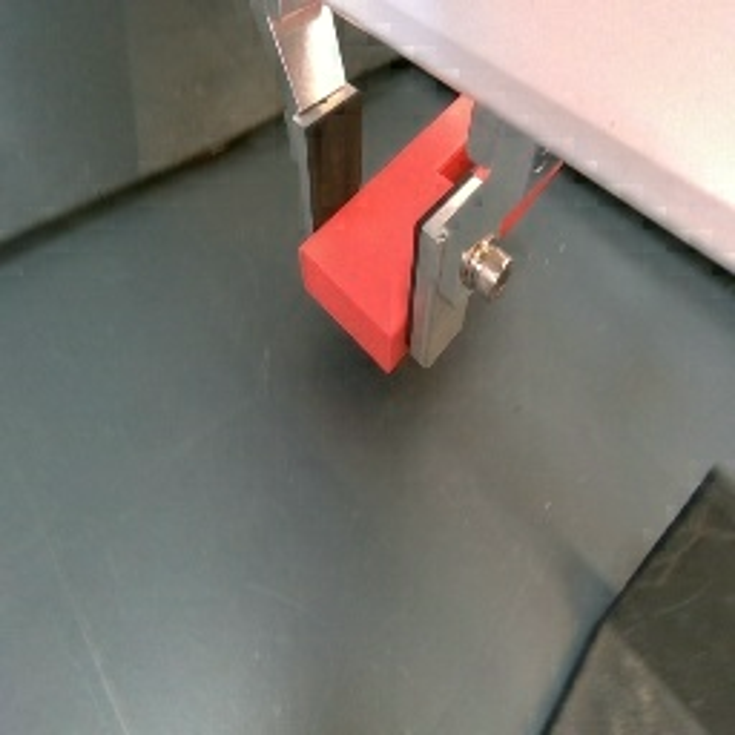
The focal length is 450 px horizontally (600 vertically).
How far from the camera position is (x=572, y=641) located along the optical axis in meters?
0.122

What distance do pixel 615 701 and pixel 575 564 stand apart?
2.9 centimetres

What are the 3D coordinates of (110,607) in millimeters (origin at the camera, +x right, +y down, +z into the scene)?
(-65, 47, 116)

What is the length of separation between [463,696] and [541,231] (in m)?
0.159

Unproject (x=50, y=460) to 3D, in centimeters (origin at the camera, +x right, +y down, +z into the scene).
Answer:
(-9.3, 2.1, 13.4)

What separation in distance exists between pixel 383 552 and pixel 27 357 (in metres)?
0.129

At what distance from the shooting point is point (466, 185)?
0.356 ft

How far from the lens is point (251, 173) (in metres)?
0.212

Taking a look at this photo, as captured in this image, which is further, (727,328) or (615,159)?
(727,328)

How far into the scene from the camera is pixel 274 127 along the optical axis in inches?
9.13

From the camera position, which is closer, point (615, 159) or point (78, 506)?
point (615, 159)

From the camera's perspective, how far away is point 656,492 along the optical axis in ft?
0.482

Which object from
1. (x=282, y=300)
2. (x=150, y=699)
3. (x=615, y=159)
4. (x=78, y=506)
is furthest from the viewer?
(x=282, y=300)

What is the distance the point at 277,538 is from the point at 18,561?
6.9 cm

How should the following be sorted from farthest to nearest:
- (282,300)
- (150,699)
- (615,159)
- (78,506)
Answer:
1. (282,300)
2. (78,506)
3. (150,699)
4. (615,159)

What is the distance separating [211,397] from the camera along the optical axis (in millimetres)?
150

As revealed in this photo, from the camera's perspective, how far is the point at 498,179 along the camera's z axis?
10.3 centimetres

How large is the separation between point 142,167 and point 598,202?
21.8 cm

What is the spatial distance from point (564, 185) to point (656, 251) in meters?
0.050

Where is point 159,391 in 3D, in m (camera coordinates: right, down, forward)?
(-0.067, 0.006, 0.149)

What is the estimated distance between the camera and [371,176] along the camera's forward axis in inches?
8.56

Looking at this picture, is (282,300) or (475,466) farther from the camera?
(282,300)

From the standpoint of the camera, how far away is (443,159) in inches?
6.20
